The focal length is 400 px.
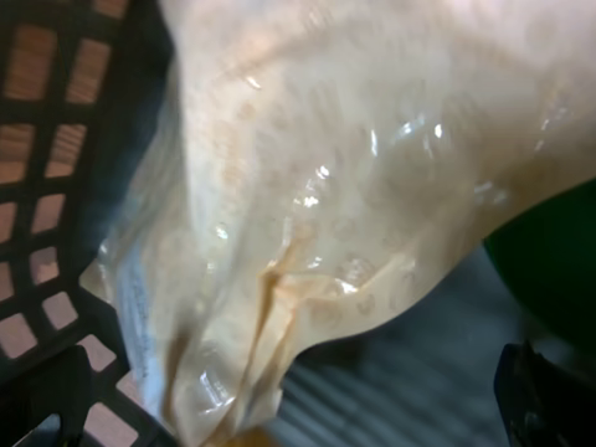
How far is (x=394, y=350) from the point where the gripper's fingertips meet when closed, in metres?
0.10

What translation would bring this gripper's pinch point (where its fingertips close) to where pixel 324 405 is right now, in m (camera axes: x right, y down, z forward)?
(0.015, 0.056, 0.102)

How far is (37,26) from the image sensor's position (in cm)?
12.9

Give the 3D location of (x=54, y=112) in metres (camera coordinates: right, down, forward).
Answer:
(-0.094, -0.043, 0.153)

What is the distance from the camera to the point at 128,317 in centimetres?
15.2

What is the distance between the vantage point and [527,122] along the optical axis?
0.411 ft

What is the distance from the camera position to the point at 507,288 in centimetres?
15.3

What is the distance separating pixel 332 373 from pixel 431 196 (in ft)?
0.34

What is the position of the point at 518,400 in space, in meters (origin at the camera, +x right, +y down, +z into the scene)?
(0.047, 0.038, 0.086)

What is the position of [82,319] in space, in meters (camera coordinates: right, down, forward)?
(-0.111, 0.050, 0.206)

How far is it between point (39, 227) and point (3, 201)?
0.084ft

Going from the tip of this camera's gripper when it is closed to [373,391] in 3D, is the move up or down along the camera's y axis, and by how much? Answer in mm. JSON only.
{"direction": "down", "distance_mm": 44}

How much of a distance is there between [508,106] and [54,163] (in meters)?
0.17

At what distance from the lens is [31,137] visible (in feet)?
0.50

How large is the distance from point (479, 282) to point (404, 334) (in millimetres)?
39

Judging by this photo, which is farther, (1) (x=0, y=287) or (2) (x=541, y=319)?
(1) (x=0, y=287)

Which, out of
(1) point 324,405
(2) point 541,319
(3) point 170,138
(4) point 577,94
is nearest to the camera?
(4) point 577,94

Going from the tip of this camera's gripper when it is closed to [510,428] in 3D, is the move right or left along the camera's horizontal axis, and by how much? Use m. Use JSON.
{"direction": "right", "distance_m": 0.049}

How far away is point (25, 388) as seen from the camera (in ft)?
0.24

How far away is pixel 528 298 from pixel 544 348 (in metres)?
0.02

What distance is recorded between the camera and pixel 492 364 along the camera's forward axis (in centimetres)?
16.3

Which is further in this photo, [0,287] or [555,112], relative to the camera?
[0,287]

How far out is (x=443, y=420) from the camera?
0.18m

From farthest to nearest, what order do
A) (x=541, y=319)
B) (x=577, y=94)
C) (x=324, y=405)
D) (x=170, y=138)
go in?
(x=324, y=405) > (x=170, y=138) > (x=541, y=319) > (x=577, y=94)

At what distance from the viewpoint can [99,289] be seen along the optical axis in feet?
0.69

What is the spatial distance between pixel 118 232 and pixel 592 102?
0.669 feet

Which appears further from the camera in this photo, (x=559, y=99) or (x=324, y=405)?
(x=324, y=405)
